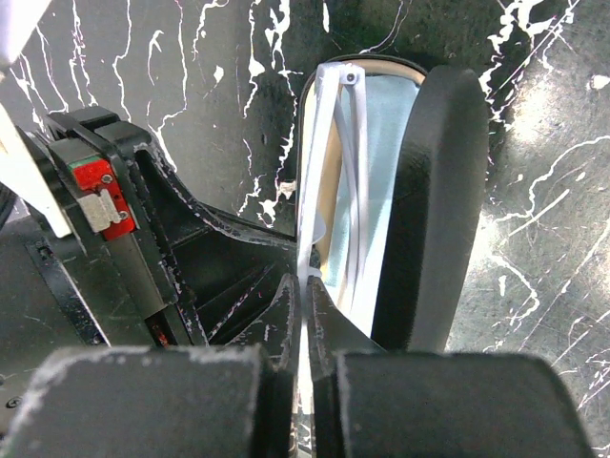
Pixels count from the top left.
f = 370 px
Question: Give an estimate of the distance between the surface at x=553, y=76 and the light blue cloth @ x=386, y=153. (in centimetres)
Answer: It's about 6.6 cm.

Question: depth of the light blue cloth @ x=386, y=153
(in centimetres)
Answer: 16.6 cm, roughly.

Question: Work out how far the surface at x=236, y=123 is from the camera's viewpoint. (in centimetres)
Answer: Its depth is about 18.9 cm.

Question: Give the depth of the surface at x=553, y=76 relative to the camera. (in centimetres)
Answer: Close to 13.1 cm.

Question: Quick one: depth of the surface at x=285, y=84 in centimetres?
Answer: 17.0 cm.

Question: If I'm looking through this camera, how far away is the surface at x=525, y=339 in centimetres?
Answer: Roughly 18.0 cm.

